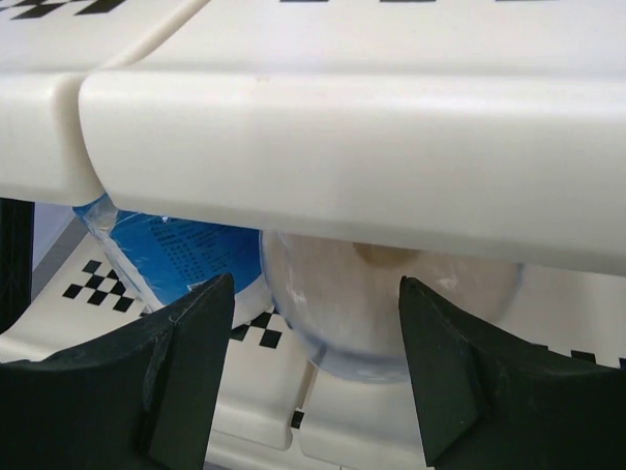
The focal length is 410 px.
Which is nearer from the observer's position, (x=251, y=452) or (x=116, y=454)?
(x=116, y=454)

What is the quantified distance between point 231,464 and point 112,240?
0.303m

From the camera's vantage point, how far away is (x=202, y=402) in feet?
0.370

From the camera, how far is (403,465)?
205 mm

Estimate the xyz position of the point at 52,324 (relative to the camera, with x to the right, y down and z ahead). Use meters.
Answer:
(-0.190, 0.065, 0.296)

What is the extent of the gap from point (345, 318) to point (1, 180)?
0.403ft

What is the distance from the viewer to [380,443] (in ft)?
0.691

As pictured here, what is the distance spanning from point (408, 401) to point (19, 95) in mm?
219

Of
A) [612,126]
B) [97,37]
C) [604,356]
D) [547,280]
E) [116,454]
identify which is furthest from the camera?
[547,280]

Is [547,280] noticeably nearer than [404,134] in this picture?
No

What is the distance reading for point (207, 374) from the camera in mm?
117

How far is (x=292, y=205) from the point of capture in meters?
0.066

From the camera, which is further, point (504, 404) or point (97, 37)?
point (97, 37)

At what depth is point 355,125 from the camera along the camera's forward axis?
59 millimetres

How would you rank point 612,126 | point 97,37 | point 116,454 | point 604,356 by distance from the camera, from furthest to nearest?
point 604,356 > point 97,37 > point 116,454 > point 612,126

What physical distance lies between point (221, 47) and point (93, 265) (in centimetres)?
30.4

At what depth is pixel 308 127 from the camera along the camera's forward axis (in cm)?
6.1

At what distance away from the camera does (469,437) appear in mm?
78

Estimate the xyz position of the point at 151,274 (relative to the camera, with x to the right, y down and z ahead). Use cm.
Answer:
(-8.8, 2.2, 22.2)

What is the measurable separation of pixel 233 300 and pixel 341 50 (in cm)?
10.3

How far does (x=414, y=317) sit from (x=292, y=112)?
84 millimetres

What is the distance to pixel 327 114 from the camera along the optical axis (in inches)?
2.37

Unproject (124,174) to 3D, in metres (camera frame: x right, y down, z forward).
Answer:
(-0.034, -0.011, 0.074)
